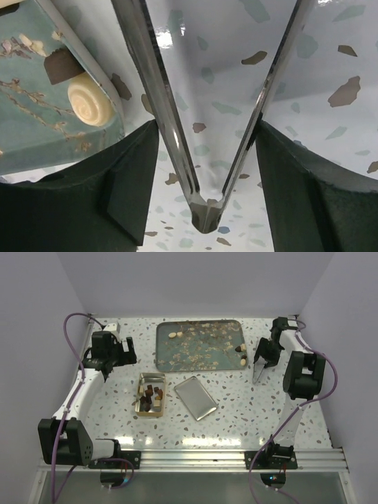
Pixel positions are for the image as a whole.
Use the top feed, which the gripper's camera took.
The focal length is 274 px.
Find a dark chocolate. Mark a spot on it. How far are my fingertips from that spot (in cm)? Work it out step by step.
Where the fingertips would meet: pixel (206, 127), depth: about 14.9 cm
Dark chocolate: pixel (60, 65), depth: about 14.0 cm
Ahead = object depth - fingertip depth = 14.0 - 14.9 = -0.9 cm
Right of the fingertips: about -7.6 cm
Down from the fingertips: about -3.3 cm
Distance = sqrt(ahead^2 + right^2 + down^2) = sqrt((-0.9)^2 + (-7.6)^2 + (-3.3)^2) = 8.3 cm
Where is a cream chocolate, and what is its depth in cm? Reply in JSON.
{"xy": [89, 99], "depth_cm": 16.0}
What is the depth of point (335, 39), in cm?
12.9
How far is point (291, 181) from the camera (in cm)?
8.6
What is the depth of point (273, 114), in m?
0.165
